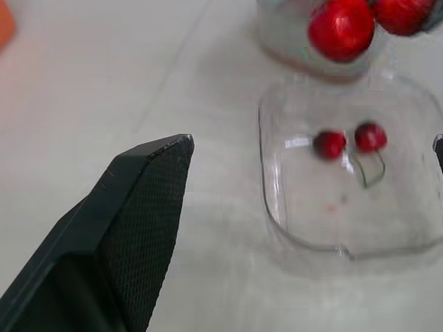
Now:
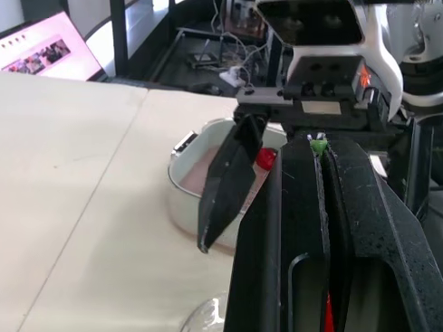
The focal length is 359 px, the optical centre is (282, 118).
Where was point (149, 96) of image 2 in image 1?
out of view
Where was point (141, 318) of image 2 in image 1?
[236, 113]
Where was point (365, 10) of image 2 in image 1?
out of view
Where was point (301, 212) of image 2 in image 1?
on the gripper
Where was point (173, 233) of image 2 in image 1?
[263, 58]
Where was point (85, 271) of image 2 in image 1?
[192, 79]
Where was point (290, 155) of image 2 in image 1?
on the gripper
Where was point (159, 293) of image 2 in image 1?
[251, 98]
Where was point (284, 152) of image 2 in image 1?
on the gripper
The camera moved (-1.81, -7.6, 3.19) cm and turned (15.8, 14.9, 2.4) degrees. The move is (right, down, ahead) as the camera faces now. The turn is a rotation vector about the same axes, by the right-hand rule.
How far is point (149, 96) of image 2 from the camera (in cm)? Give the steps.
Same point in image 1: out of view, so can't triangulate
Depth by eye: about 61.3 cm
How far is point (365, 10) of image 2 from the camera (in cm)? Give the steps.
Same point in image 1: out of view, so can't triangulate
Depth by eye: about 15.1 cm
